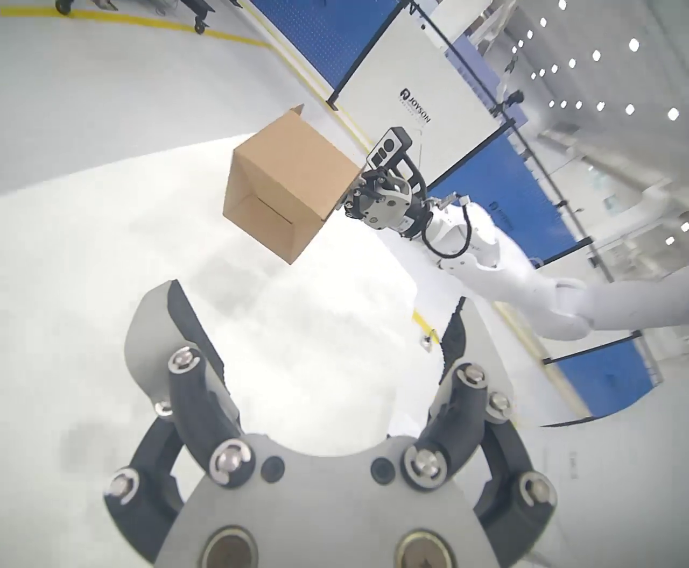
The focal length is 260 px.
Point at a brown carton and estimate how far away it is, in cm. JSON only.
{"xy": [288, 180], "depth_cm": 18.5}
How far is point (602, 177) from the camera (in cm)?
321.6
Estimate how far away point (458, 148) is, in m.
2.55
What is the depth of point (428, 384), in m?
1.63
